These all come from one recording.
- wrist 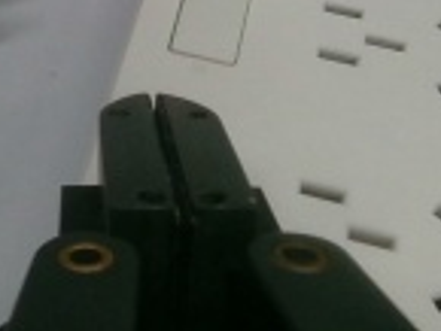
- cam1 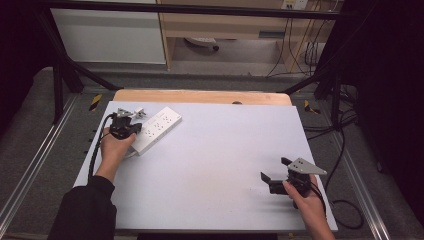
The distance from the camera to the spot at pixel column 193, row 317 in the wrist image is 8.0 centimeters.
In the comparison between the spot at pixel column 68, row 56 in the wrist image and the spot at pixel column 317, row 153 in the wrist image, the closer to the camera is the spot at pixel column 317, row 153 in the wrist image.
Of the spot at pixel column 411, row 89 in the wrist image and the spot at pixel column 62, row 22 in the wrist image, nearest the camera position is the spot at pixel column 411, row 89 in the wrist image.
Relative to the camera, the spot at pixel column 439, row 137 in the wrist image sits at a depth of 13.5 centimeters.
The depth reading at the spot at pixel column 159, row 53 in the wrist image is 13.3 centimeters.
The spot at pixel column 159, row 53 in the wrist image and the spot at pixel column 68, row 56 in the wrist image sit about 3.6 centimeters from each other.
